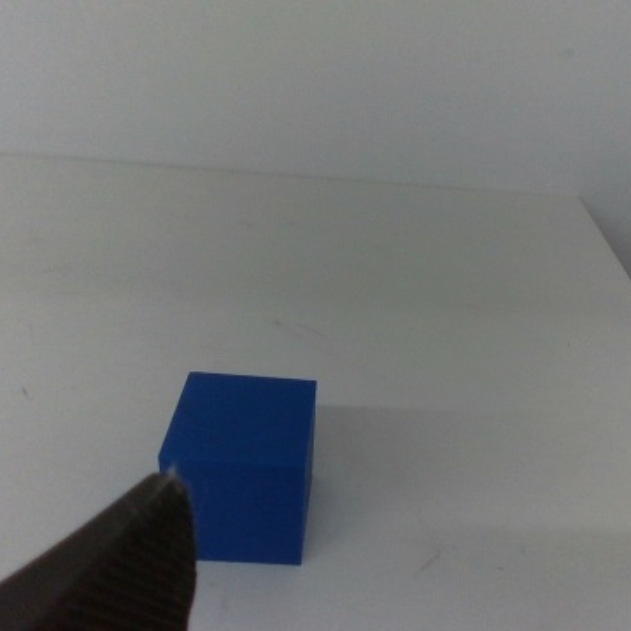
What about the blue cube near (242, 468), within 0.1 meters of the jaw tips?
No
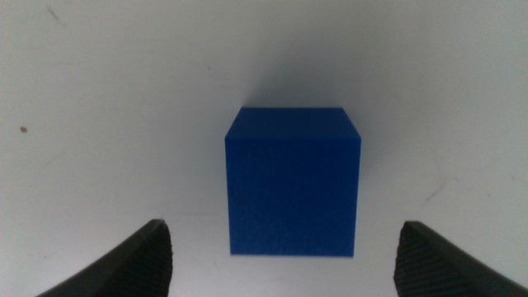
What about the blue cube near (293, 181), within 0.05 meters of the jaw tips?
Yes
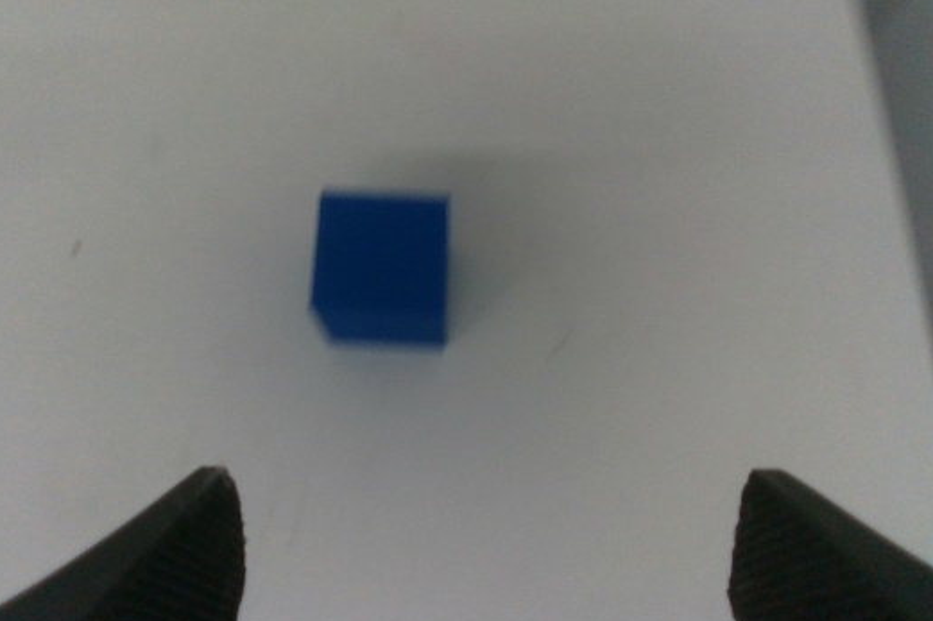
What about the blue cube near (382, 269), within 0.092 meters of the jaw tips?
No
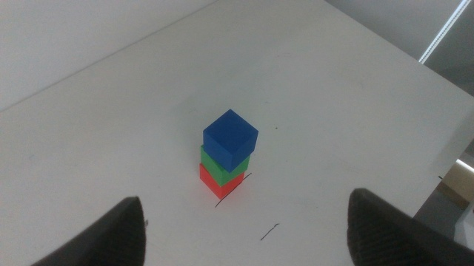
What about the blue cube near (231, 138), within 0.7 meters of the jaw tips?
Yes
